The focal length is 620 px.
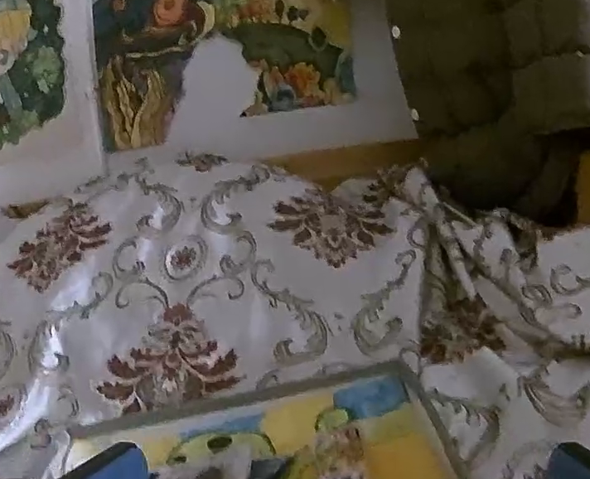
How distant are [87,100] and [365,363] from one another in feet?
2.92

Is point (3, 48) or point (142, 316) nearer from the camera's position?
point (142, 316)

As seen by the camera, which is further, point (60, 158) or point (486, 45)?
point (60, 158)

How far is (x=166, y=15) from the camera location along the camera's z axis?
1.21m

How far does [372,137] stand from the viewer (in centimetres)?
128.1

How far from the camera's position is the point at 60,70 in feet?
4.00

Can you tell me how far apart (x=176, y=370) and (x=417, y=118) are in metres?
0.57

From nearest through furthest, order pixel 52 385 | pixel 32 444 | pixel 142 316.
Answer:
pixel 32 444 < pixel 52 385 < pixel 142 316

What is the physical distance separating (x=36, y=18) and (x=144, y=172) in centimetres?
54.0

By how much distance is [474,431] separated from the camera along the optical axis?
0.48 meters

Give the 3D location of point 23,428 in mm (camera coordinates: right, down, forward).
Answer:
(-298, 197, 605)

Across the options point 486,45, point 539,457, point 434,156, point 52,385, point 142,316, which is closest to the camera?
point 539,457

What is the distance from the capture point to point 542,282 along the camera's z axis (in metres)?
0.60

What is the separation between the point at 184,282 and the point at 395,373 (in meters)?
0.32

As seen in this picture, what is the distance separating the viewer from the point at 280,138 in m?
1.27

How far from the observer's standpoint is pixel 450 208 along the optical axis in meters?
0.93

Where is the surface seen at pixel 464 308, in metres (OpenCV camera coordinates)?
(0.190, 0.076, 0.676)

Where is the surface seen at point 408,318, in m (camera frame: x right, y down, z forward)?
(0.125, 0.086, 0.669)

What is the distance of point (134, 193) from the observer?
3.024 ft

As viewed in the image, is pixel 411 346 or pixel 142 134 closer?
pixel 411 346

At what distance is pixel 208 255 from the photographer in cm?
81.3

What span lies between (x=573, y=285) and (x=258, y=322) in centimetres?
36.2

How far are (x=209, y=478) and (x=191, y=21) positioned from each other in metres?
0.99
